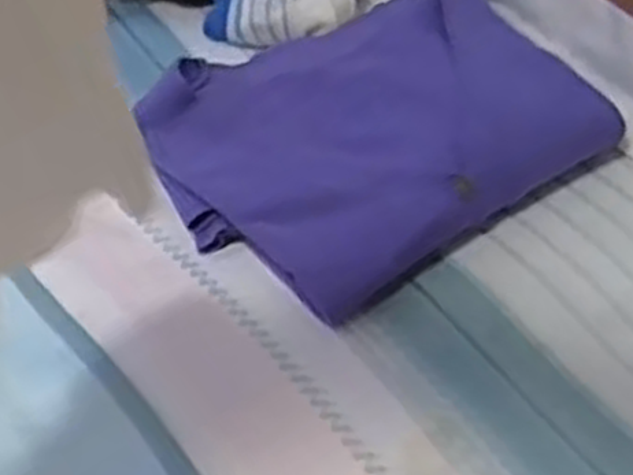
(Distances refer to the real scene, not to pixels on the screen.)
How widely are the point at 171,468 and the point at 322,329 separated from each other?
109mm

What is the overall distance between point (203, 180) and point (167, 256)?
1.94 inches

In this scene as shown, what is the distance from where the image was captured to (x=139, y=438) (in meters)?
0.552

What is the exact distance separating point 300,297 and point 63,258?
14.9 centimetres

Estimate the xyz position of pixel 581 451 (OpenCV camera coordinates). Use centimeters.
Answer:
(13.0, 10.5, 53.5)

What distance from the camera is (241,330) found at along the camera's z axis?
1.949 feet

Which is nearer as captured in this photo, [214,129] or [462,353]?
[462,353]

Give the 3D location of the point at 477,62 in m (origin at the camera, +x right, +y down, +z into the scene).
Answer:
(0.097, -0.106, 0.657)

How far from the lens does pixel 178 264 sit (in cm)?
63.1

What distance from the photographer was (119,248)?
25.45 inches

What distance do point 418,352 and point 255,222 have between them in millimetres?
120

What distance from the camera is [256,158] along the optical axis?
0.641 m

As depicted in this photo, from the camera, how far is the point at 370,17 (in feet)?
2.338

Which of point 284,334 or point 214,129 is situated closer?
point 284,334

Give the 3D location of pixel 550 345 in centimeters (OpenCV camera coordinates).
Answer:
(12.4, 5.7, 57.6)

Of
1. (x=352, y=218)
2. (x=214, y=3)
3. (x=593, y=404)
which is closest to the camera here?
(x=593, y=404)

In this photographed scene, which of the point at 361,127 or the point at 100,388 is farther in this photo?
the point at 361,127

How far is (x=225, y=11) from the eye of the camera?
2.491 feet

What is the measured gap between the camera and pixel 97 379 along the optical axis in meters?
0.579

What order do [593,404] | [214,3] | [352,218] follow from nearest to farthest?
[593,404] → [352,218] → [214,3]

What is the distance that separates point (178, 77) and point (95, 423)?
0.217 metres

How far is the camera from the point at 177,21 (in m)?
0.781

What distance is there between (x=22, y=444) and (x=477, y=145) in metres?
0.289
